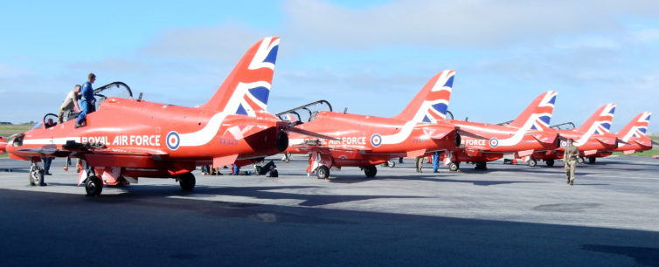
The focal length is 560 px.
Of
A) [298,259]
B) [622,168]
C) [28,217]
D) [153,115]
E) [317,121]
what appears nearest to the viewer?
[298,259]

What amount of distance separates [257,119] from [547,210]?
7.14 m

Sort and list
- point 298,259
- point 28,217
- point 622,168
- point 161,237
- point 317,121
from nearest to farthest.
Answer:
point 298,259 → point 161,237 → point 28,217 → point 317,121 → point 622,168

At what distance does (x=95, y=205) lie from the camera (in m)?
12.4

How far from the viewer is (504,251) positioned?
7.41m

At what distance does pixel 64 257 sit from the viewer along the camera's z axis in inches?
265

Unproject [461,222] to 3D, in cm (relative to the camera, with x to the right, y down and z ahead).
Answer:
(242, 165, 1023)

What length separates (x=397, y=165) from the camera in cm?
3978

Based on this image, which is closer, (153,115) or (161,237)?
(161,237)

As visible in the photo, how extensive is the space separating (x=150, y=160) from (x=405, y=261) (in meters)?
9.60

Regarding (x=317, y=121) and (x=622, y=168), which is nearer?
(x=317, y=121)

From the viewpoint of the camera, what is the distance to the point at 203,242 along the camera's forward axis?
7.94 m

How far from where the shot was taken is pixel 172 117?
1459cm

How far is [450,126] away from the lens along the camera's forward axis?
22.2 m

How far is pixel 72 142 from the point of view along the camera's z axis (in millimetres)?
13461

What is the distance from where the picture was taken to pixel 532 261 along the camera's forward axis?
6.83 meters

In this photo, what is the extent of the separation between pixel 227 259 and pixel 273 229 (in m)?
2.35

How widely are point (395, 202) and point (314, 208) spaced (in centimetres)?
248

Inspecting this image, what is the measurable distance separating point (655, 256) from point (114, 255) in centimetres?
697

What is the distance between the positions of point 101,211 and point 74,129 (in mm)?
5658

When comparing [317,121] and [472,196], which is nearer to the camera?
[472,196]

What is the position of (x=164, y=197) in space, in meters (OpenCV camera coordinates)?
(-4.28, 1.67, 14.47)

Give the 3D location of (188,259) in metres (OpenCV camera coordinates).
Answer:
(-1.71, 1.53, 6.76)
